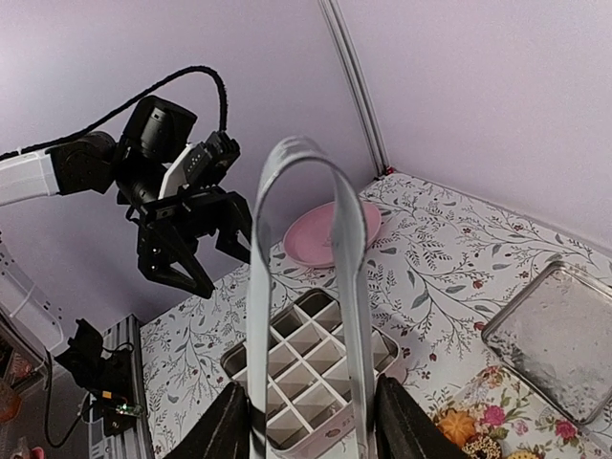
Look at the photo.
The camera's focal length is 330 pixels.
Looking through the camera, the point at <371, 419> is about 3 inches away.
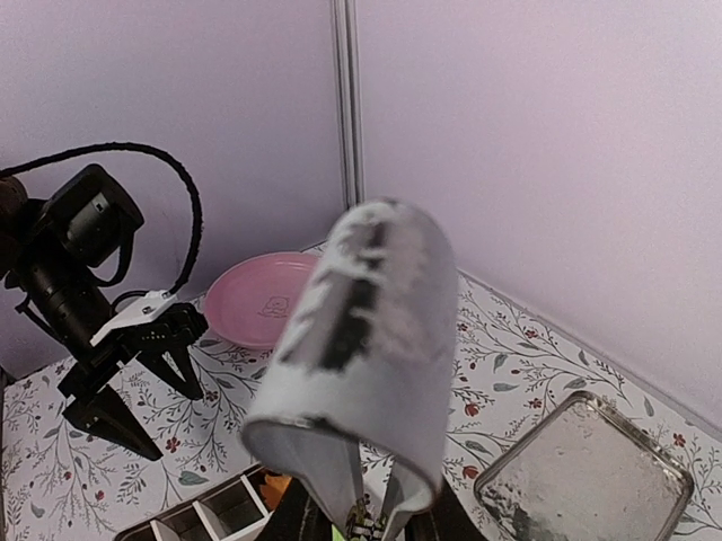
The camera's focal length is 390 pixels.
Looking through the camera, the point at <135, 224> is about 11 inches away.
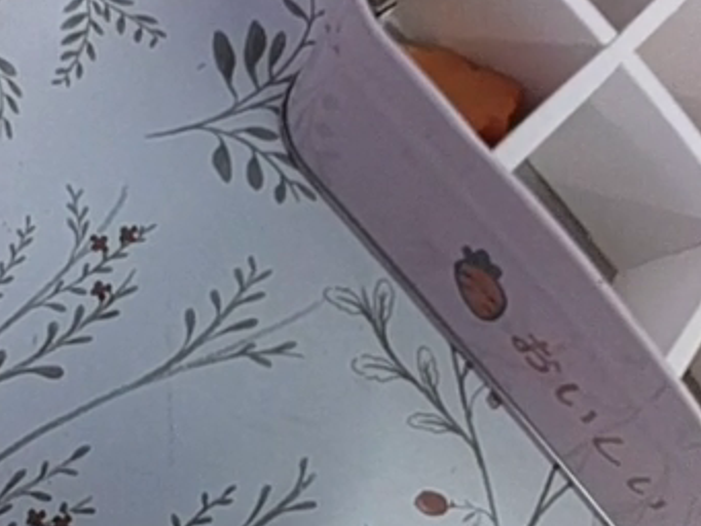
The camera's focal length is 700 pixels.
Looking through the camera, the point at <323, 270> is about 6 inches away.
